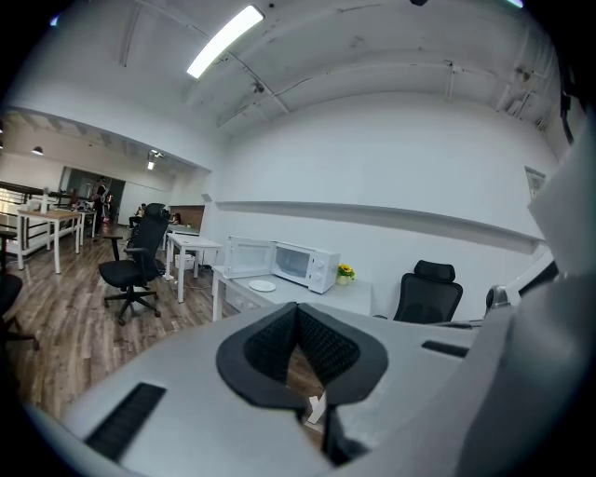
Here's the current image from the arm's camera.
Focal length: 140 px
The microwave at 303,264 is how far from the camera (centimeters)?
~120.0cm

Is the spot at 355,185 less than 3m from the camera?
Yes

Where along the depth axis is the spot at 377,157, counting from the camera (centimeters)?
~124.2cm

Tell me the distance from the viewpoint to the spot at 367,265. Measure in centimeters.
~132.5cm

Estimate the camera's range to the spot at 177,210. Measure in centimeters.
~409.6cm

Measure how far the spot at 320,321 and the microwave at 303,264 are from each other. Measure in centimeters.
~113.7cm

